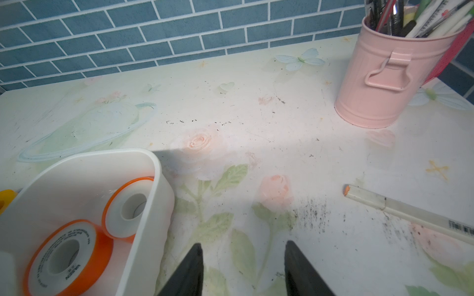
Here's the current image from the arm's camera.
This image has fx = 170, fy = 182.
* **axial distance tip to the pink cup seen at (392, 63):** 14.8 cm
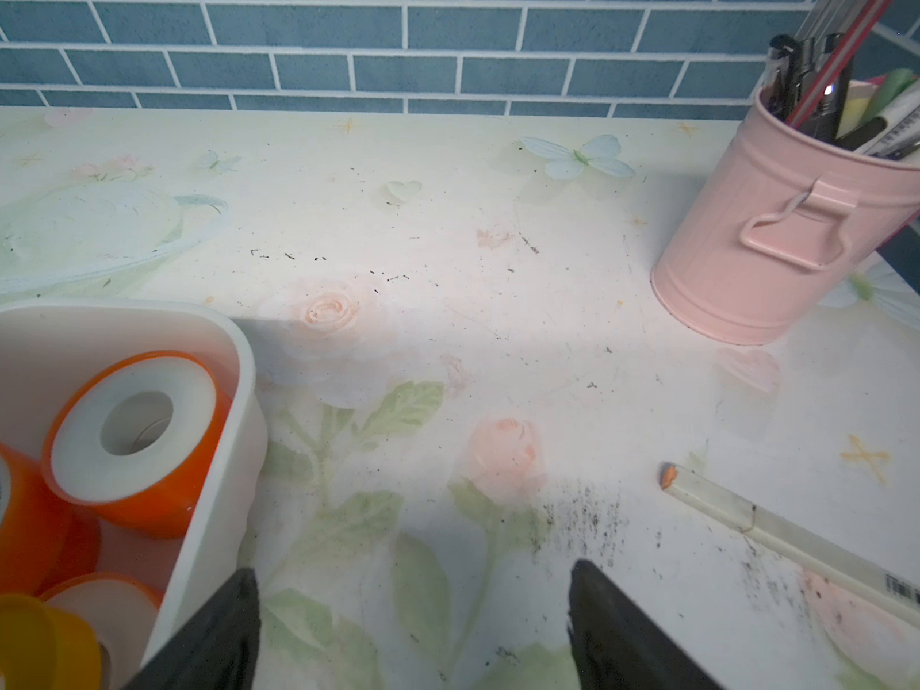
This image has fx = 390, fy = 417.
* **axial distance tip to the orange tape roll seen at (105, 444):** 7.4 cm
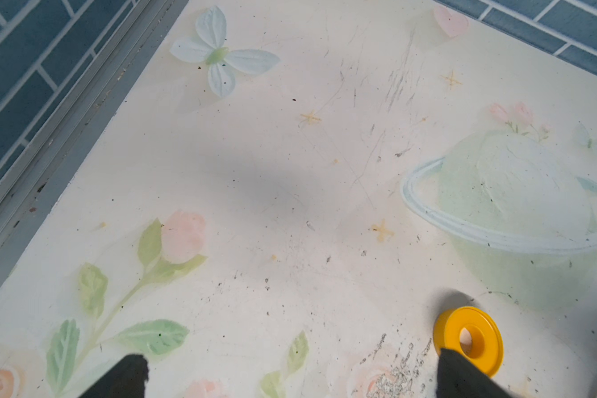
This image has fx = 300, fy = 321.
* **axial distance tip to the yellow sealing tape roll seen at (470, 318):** 13.2 cm
